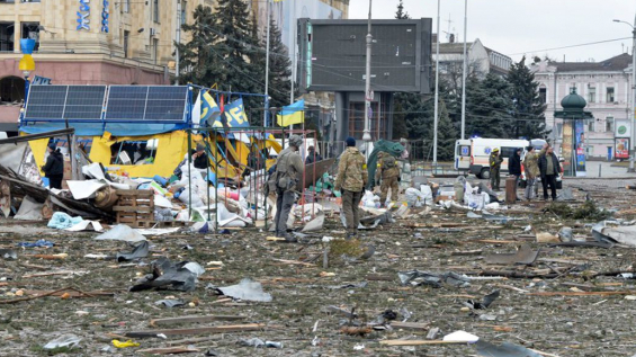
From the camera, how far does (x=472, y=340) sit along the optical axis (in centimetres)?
890

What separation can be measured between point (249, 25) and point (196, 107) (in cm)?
3718

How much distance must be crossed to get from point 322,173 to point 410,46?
26.7m

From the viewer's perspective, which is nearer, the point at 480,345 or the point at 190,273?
the point at 480,345

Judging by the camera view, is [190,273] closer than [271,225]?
Yes

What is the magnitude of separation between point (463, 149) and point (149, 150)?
101ft

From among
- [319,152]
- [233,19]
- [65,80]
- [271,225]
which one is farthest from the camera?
[233,19]

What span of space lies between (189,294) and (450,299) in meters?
2.71

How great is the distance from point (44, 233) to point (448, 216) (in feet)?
32.8

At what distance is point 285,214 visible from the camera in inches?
755

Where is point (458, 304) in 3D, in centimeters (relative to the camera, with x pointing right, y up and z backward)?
(140, -125, -1115)

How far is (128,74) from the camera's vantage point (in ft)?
200

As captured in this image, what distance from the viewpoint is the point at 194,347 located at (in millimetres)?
8547

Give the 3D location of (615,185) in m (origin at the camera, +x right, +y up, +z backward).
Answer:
(12.80, -0.29, -48.48)

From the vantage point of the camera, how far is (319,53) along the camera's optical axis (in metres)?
52.2

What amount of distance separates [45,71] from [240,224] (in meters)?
38.5

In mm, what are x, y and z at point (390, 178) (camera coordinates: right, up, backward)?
(1815, 0, -28198)

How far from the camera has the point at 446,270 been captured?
1433cm

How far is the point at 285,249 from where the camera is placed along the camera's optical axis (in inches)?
674

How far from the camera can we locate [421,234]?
2028cm

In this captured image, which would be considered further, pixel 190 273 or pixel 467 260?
pixel 467 260

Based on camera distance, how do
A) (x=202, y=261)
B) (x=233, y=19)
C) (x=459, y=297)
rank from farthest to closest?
(x=233, y=19), (x=202, y=261), (x=459, y=297)

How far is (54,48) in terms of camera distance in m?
57.1
